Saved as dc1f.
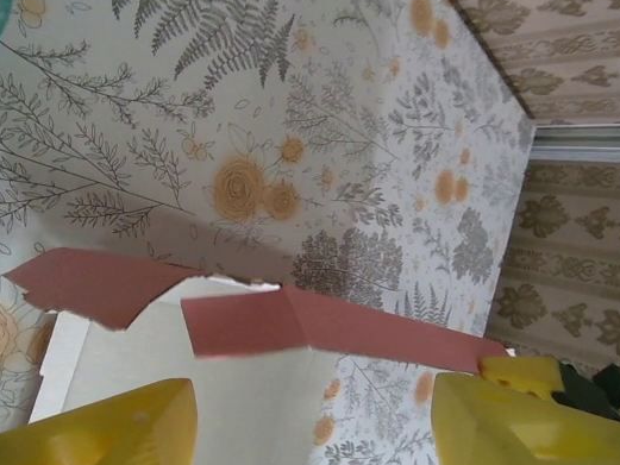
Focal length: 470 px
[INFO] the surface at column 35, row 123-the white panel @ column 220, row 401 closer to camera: the surface at column 35, row 123
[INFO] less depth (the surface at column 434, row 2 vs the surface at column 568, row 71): the surface at column 434, row 2
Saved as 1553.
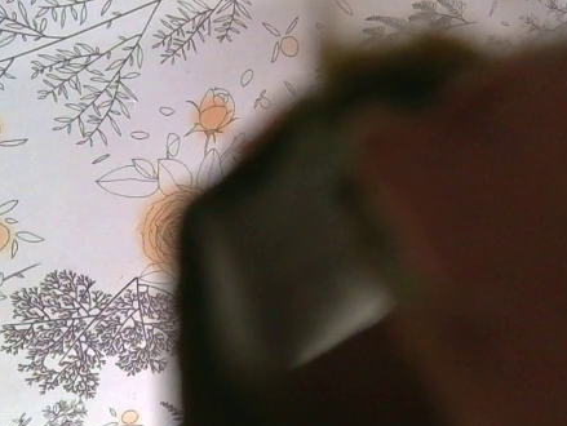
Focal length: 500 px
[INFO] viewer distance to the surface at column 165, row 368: 23 centimetres
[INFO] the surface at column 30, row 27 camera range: 19 centimetres
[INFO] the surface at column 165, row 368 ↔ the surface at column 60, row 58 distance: 14 centimetres
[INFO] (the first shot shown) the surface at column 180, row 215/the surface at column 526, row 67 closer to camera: the surface at column 180, row 215
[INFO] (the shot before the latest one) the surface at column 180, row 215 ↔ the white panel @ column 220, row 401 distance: 14 centimetres
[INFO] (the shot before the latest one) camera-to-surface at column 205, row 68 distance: 29 centimetres
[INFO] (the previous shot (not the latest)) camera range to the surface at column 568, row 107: 64 centimetres
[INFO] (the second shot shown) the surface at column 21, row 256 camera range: 20 centimetres
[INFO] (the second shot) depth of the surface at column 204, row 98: 22 centimetres
